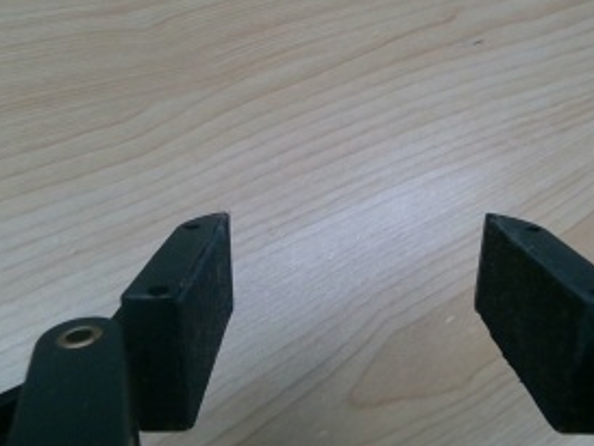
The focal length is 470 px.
[request] Pixel (542, 212) vs pixel (68, 442), which is nearer the lens?
[reply] Pixel (68, 442)
[request] Pixel (492, 364) is how far from the camera in meters? A rough figure will do.
[reply] About 0.14 m
[request] Is it pixel (407, 273) or pixel (125, 83) that's farther from the camera?
[reply] Pixel (125, 83)
